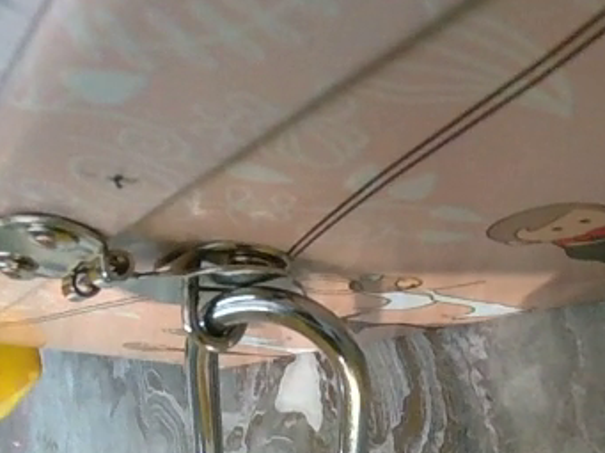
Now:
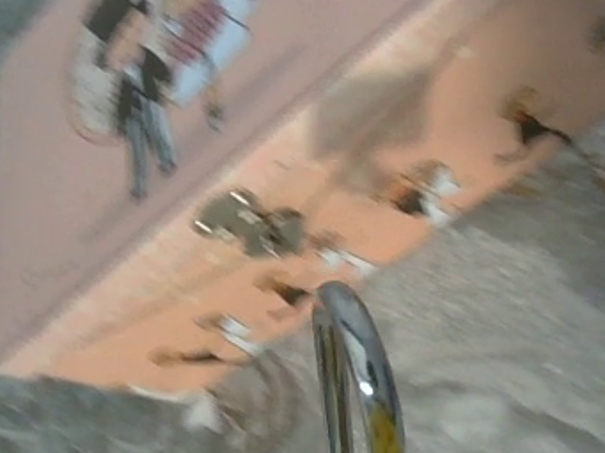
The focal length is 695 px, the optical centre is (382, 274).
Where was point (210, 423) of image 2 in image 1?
[310, 415]
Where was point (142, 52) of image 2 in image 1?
out of view
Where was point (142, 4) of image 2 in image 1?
out of view
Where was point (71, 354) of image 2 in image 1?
[8, 303]
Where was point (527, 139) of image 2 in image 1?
out of view
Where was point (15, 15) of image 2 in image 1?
out of view
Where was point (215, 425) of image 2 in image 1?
[318, 421]
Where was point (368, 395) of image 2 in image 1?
moved
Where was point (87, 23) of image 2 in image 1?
out of view
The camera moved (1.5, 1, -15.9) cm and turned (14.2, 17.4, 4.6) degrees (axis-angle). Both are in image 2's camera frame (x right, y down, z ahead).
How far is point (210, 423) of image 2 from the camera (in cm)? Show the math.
Same point in image 1: (310, 415)
Lens distortion: small
Corrected for the turn = (310, 415) rotated by (-14.2, -17.4, -4.6) degrees = (85, 647)
Parallax in y = 647 - 423 = 224 px
Pixels from centre = 647 - 274 = 373 px
Depth = (focal length * move down - pixels from centre * move ahead) / parallax = (695 * 1 - 373 * (-15.9)) / 224 = (695 - (-5930.7)) / 224 = 6625.7 / 224 = 29.6 cm
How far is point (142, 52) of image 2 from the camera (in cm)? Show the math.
Same point in image 1: out of view, so can't triangulate
Depth: about 25.1 cm
